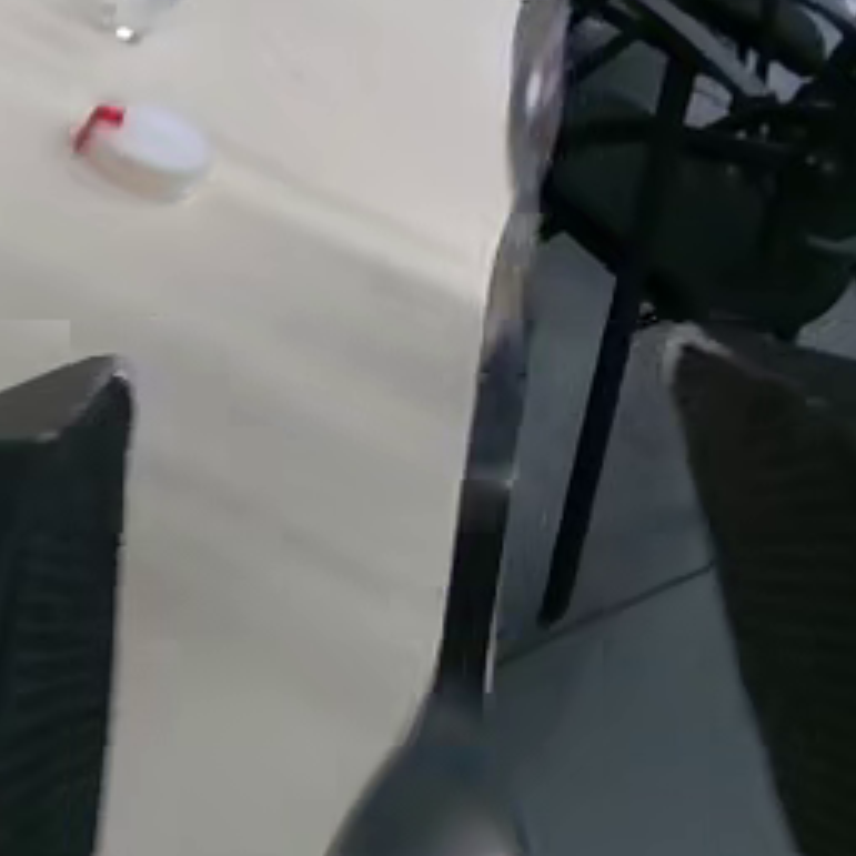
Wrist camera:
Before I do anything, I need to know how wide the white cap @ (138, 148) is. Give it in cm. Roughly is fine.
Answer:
4 centimeters
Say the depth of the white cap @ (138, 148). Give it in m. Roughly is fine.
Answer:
0.39 meters
